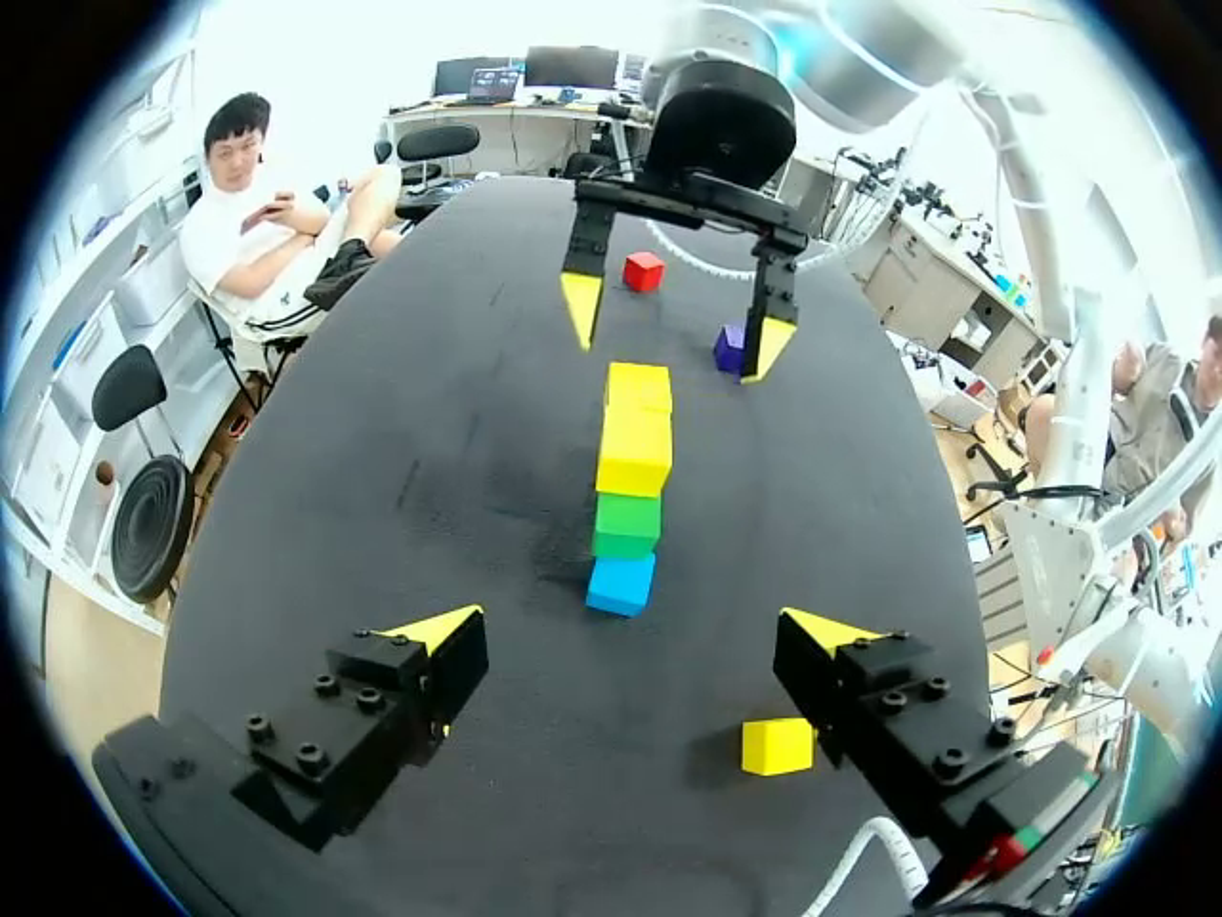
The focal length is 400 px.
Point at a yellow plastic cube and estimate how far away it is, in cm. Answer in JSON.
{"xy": [634, 383], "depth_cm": 19.6}
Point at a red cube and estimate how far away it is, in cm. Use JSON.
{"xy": [642, 268], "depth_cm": 37.5}
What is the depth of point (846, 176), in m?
1.65
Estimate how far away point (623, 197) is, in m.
0.18
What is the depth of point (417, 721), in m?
0.06
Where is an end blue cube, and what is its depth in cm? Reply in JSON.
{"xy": [621, 583], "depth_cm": 20.1}
